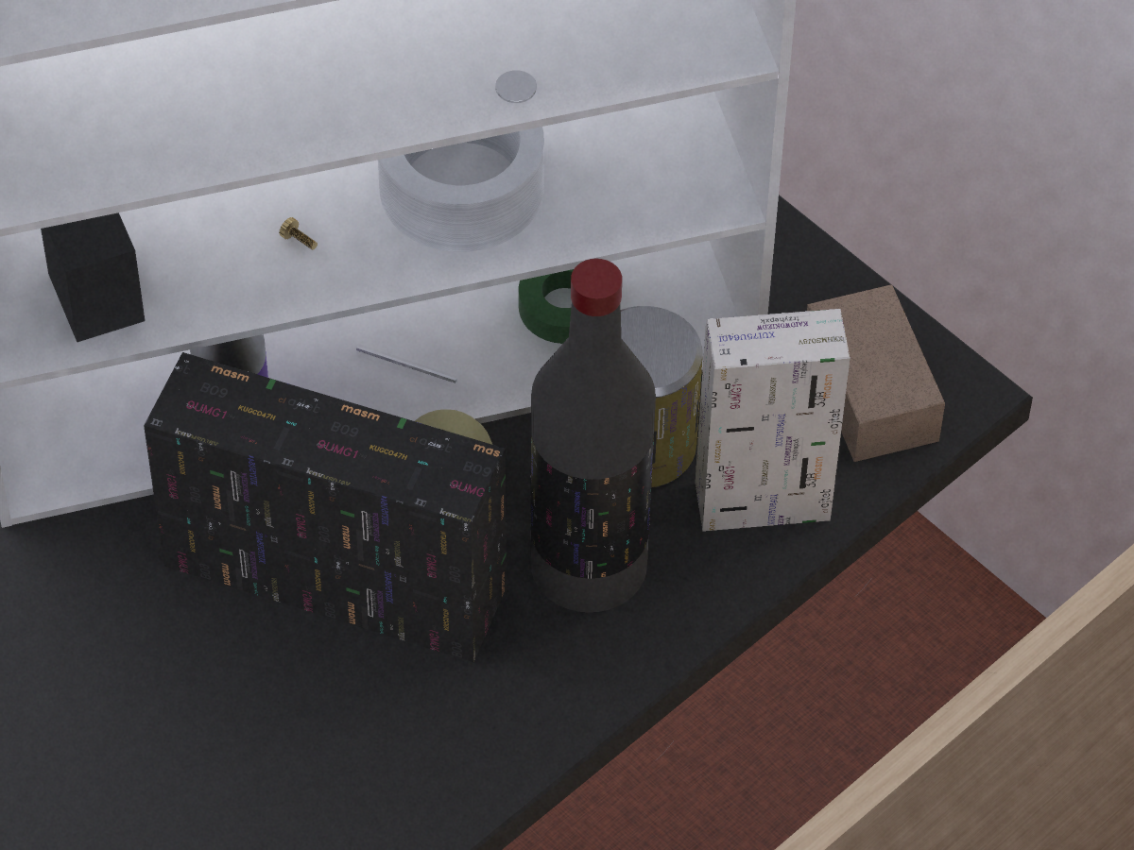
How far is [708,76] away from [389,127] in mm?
198

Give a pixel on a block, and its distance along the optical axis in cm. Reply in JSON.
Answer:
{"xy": [94, 275], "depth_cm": 223.6}

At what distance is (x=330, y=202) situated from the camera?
2.35m

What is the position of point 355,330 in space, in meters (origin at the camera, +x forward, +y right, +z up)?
(2.472, -0.144, 0.065)

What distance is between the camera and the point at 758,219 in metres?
2.34

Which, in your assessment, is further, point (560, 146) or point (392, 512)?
point (560, 146)

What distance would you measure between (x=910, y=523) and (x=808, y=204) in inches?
13.54

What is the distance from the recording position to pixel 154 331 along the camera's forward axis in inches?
89.98

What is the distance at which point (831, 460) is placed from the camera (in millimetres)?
2335

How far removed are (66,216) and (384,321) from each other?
370mm

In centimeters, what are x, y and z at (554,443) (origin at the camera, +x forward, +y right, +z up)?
(221.1, -0.8, -1.1)

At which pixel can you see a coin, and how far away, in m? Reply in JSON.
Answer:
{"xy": [516, 86], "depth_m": 2.211}

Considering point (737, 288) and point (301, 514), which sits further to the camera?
point (737, 288)

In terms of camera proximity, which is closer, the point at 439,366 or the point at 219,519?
the point at 219,519

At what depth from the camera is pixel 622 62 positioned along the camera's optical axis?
2.23 meters

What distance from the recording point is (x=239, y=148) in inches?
85.95

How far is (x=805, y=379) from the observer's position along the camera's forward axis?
2260 mm

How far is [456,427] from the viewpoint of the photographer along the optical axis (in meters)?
2.36

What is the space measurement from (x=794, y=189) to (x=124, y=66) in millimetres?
1085
